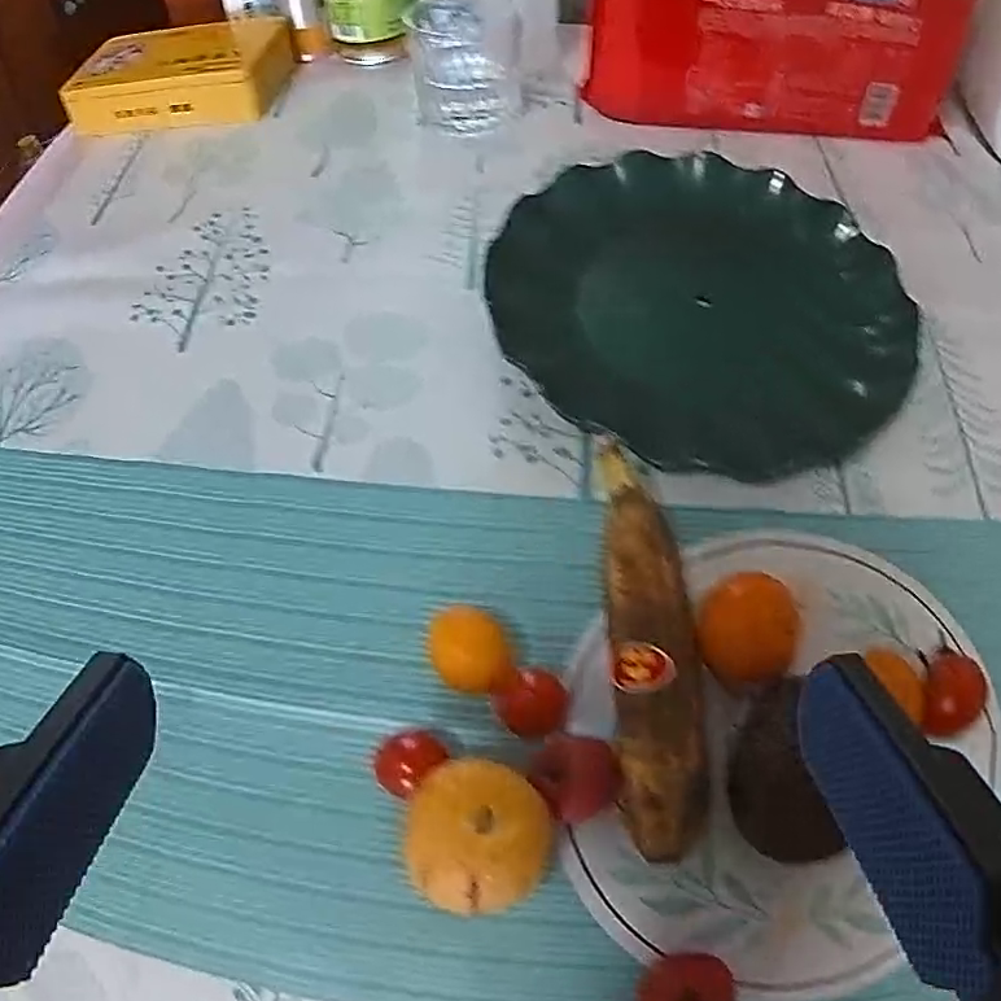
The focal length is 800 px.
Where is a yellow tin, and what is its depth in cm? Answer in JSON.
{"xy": [178, 77], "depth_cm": 55.3}
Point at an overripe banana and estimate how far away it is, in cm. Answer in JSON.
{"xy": [648, 703], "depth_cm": 27.4}
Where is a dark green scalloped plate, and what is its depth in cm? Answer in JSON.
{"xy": [700, 314], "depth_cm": 42.3}
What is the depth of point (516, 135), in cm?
54.6
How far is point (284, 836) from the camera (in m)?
0.281
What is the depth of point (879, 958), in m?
0.232
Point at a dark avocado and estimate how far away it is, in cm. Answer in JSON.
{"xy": [778, 787], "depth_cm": 23.6}
